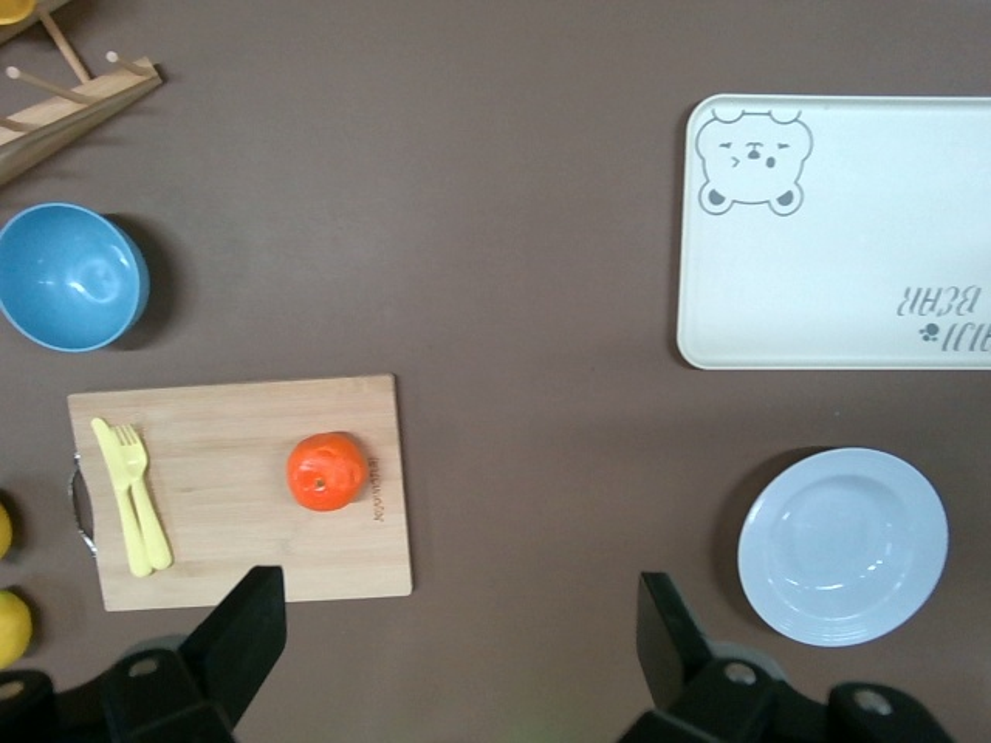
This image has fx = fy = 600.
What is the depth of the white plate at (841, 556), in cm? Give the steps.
Actual span ≈ 22.3 cm
Opposite edges: (768, 622), (918, 472)
Span in the image = √((918 − 768)² + (622 − 472)²) = 212 px
Depth = focal length × actual span / span in the image = 600 × 22.3 / 212 = 63.1 cm
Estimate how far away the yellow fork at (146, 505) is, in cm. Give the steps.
Actual span ≈ 15.4 cm
Opposite edges: (124, 424), (164, 566)
Span in the image = √((164 − 124)² + (566 − 424)²) = 148 px
Depth = focal length × actual span / span in the image = 600 × 15.4 / 148 = 62.4 cm
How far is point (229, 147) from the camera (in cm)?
57.9
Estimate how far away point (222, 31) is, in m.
0.561
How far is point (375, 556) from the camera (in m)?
0.636
